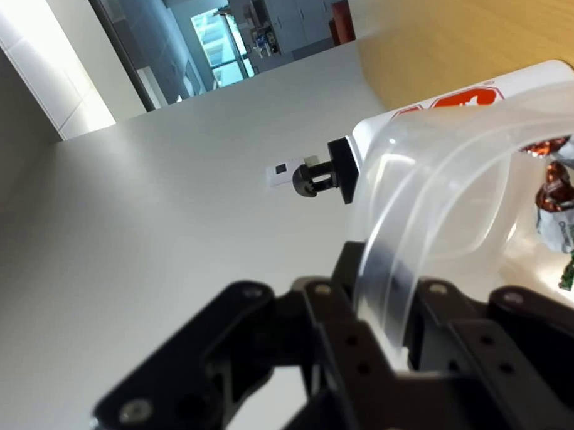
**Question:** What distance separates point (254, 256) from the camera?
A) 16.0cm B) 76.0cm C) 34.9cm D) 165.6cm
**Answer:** B

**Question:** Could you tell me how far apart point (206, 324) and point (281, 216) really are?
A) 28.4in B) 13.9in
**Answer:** A

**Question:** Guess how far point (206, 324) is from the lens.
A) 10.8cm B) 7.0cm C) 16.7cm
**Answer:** A

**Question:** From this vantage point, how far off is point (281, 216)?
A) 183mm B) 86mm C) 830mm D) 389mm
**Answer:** C

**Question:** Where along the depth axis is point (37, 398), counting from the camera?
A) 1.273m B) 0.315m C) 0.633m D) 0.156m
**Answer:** C

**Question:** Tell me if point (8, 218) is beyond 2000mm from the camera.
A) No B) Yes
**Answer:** A

